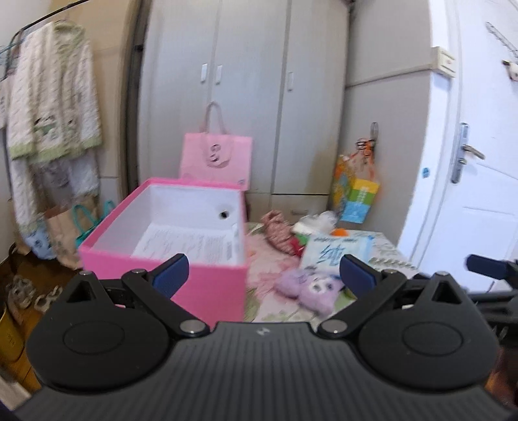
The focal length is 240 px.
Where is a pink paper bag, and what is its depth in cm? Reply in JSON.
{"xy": [211, 157], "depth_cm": 107.5}
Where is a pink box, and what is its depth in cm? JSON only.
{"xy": [155, 224], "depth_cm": 52.0}
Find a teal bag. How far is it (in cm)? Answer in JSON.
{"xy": [74, 211], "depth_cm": 94.0}
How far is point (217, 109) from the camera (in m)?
1.107
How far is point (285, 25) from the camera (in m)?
1.002
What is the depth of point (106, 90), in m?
1.031
